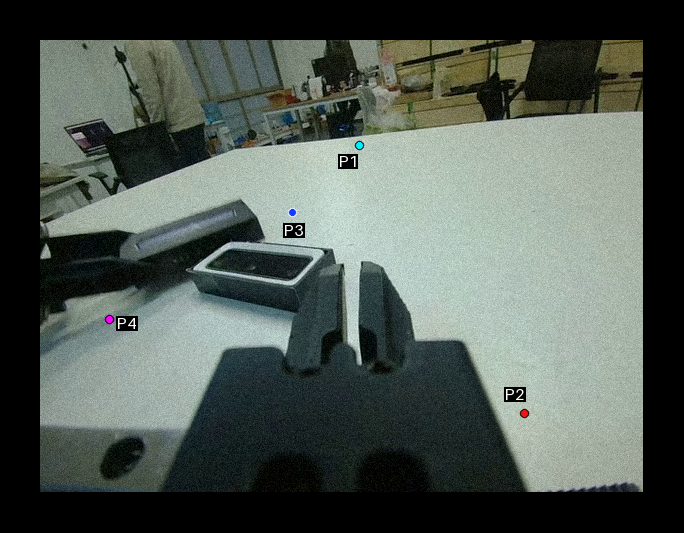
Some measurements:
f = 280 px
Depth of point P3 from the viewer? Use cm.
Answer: 33.8
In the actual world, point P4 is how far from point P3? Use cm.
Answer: 20.4
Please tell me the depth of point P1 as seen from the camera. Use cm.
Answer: 59.2
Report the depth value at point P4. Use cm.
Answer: 21.4
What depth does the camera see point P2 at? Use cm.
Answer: 10.5
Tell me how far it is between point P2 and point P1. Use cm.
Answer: 59.5
